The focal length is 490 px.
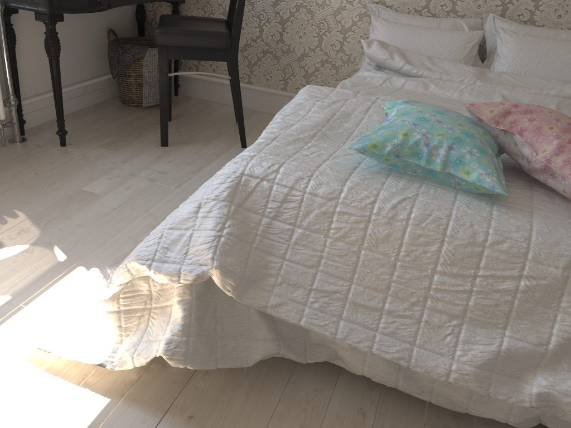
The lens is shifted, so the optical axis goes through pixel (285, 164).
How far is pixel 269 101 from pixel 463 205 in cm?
209

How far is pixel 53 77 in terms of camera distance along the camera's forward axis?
7.32 feet

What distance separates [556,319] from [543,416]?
0.83ft

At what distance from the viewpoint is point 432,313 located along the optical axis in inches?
41.4

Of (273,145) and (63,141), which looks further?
(63,141)

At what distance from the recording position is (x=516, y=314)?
3.29 ft

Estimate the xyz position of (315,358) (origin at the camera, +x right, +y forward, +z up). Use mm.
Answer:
(74, 1212, -477)

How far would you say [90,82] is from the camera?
9.47ft

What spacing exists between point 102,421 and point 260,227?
552mm

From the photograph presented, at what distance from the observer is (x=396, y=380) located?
1.13 meters

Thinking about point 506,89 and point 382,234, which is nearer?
point 382,234

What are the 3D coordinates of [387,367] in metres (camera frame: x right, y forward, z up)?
(0.23, 1.12, -0.46)

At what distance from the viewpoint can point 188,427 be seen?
43.2 inches

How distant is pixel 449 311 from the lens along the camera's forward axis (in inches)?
41.0

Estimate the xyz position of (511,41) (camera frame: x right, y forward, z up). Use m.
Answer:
(1.02, 2.23, 0.56)

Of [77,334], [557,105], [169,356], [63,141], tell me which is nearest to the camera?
[169,356]

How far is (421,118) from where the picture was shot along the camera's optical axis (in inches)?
48.2

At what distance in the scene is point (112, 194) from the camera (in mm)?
2009

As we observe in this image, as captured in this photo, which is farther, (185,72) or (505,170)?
(185,72)

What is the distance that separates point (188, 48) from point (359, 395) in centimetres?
168

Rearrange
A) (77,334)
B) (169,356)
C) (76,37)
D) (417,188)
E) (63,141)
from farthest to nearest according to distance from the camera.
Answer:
(76,37)
(63,141)
(77,334)
(417,188)
(169,356)

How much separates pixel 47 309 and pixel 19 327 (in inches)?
3.5

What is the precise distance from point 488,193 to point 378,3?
180cm
